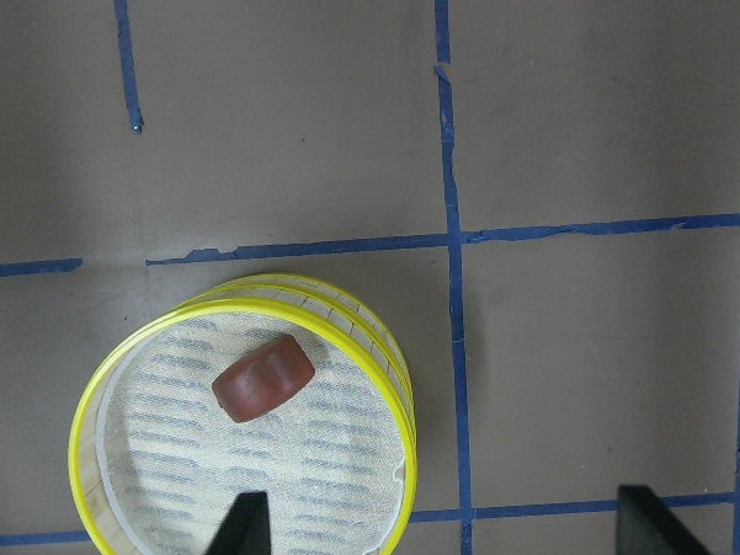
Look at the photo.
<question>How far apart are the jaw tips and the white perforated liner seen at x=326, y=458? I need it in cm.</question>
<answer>25.2 cm</answer>
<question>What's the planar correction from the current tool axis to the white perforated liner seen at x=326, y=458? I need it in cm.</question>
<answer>left by 6.1 cm / down by 8.2 cm</answer>
